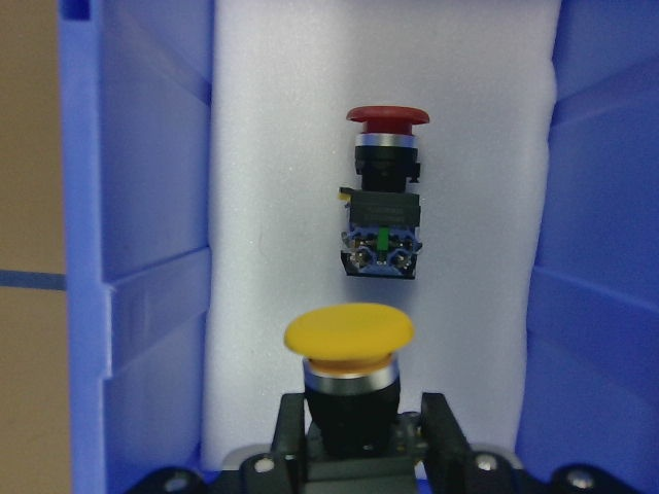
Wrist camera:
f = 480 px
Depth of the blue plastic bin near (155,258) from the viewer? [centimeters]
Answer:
Estimated at 18.5 centimeters.
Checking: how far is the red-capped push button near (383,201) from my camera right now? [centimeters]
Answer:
Estimated at 21.7 centimeters.
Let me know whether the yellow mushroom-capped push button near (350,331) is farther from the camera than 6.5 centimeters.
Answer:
yes
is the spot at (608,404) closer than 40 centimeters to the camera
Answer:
yes
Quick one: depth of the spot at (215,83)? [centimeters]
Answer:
About 24.0 centimeters.
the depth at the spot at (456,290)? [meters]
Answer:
The spot at (456,290) sits about 0.252 meters away.
